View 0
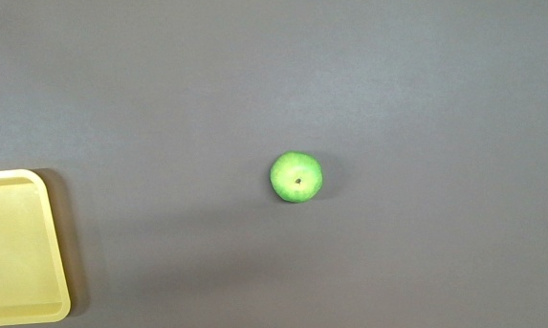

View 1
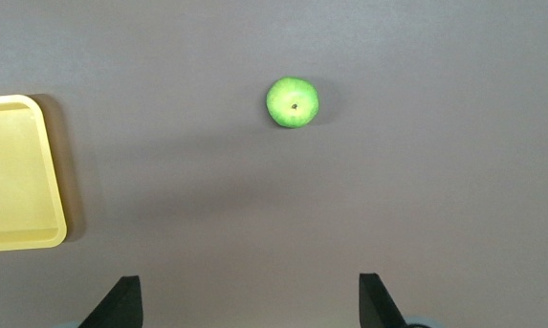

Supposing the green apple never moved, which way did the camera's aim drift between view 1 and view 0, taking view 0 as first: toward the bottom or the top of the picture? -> The bottom
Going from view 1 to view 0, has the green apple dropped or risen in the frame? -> Dropped
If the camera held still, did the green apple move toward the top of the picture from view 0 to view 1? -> Yes
